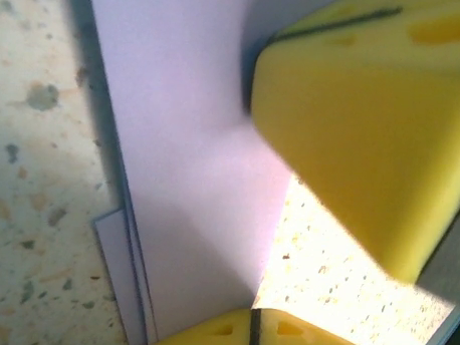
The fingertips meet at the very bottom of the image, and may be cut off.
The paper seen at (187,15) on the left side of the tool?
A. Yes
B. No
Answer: A. Yes
